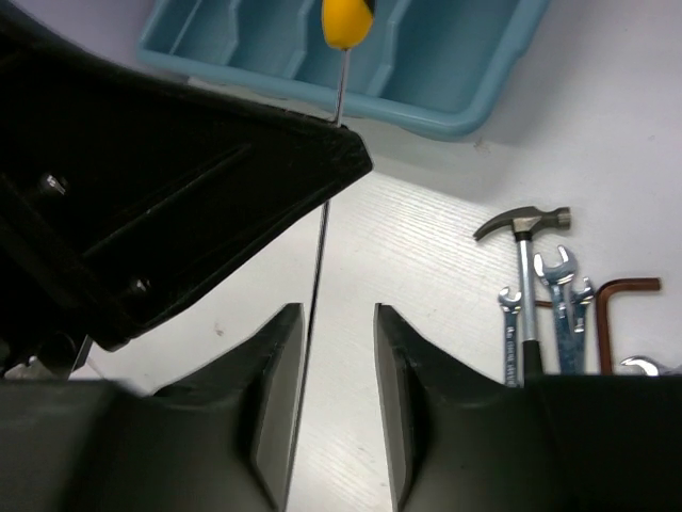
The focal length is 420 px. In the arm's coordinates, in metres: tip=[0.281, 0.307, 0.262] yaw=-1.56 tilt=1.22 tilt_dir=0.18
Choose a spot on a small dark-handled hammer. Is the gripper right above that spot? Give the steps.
Small dark-handled hammer: pixel (526, 221)
Going straight down, the gripper lands at: (463, 362)
Gap right in the picture ≈ 0.068 m
Gap up in the picture ≈ 0.116 m
Picture right, in the arm's axes = (cos(yaw), sin(yaw)) = (cos(-1.56), sin(-1.56)) = (0.011, -1.000)
Picture up, in the arm's axes = (-sin(yaw), cos(yaw)) = (1.000, 0.011)
Move = gap right × picture right + gap up × picture up = 0.068 × (0.011, -1.000) + 0.116 × (1.000, 0.011) = (0.117, -0.067) m
Goal = tip + move = (0.281, 0.307) + (0.117, -0.067) = (0.398, 0.240) m
Distance to move = √(0.117² + (-0.067)²) = 0.135 m
Lined up (within 0.02 m)? 0.135 ≥ 0.02, so no
